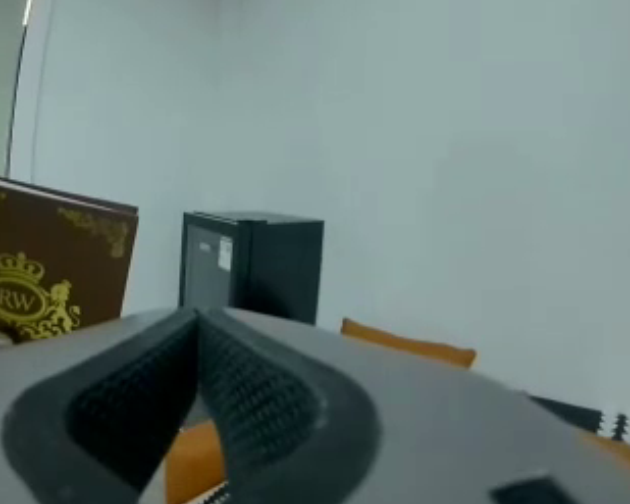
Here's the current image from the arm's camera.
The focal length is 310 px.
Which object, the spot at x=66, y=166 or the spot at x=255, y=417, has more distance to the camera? It's the spot at x=66, y=166.
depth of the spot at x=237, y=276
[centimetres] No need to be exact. Roughly 92 cm.
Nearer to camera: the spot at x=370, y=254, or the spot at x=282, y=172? That's the spot at x=370, y=254.
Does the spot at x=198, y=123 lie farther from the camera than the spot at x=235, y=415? yes
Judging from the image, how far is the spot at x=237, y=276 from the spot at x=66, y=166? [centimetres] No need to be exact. They're about 85 cm apart.
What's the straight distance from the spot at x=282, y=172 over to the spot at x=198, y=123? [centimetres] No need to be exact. Roughly 52 cm.
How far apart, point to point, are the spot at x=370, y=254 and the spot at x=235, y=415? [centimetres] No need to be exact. They're about 101 cm apart.
